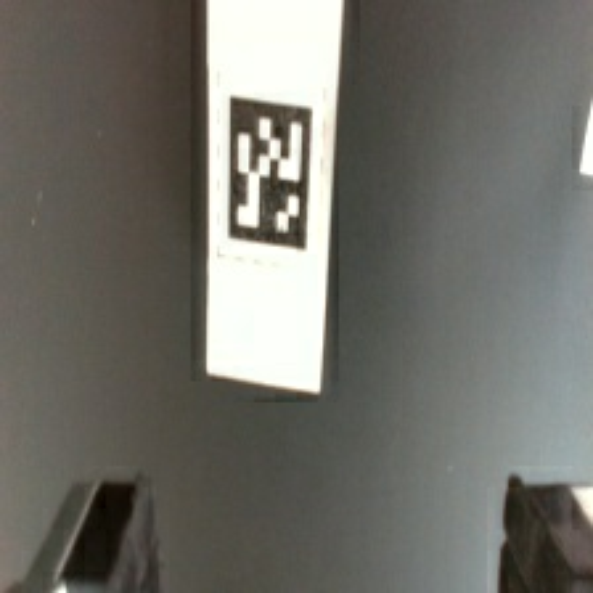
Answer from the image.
<question>Let me check the distance from pixel (422, 152) to pixel (311, 27). Use millimeters.</question>
<answer>47 mm</answer>
<question>Distance from pixel (332, 287) to pixel (205, 205), in millimeters?</question>
<answer>44 mm</answer>
<question>How far does the camera sit from pixel (205, 205), in millimeters?</question>
<answer>135 mm</answer>
<question>What depth would a depth sensor at the camera report for pixel (332, 287), in millimeters?</question>
<answer>136 mm</answer>
<question>Determine whether pixel (311, 27) or pixel (422, 152) is closer to the camera.</question>
<answer>pixel (311, 27)</answer>
<question>What depth would a depth sensor at the camera report for pixel (456, 454), in millimeters?</question>
<answer>143 mm</answer>
<question>Pixel (570, 207) vs pixel (305, 33): is the first one farther from the camera? Yes or no?</question>
<answer>yes</answer>
<question>how far is pixel (305, 33) from pixel (570, 207) in real life
Use millimeters.</question>
<answer>87 mm</answer>
